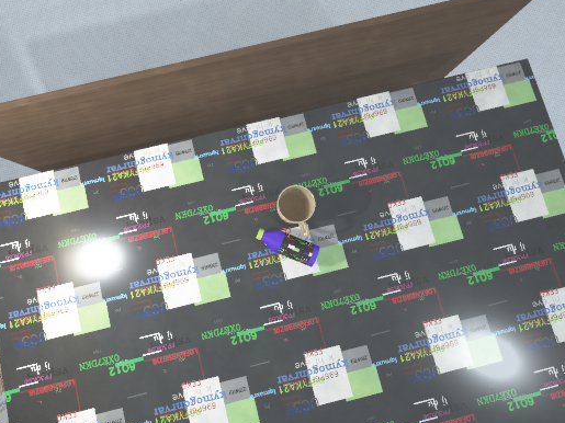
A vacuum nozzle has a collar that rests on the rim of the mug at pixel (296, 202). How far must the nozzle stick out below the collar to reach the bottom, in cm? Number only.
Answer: 10
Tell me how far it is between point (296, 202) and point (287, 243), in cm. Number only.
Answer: 13
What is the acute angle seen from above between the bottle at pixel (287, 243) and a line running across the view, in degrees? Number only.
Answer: 22
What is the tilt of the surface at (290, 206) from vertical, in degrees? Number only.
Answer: 90
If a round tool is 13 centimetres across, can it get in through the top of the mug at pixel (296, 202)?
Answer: No.
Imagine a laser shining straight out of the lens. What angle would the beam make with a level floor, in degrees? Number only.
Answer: 82
